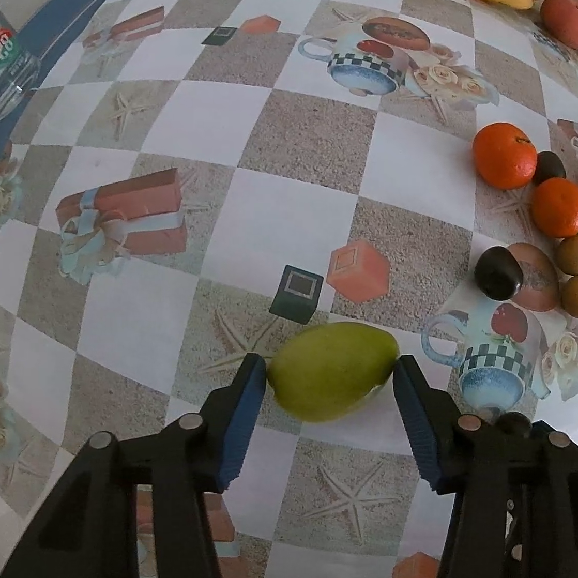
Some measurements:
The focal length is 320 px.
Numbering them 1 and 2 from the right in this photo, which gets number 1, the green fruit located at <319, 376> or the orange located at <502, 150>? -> The orange
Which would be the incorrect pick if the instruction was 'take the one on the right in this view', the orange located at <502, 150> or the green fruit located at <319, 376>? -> The green fruit
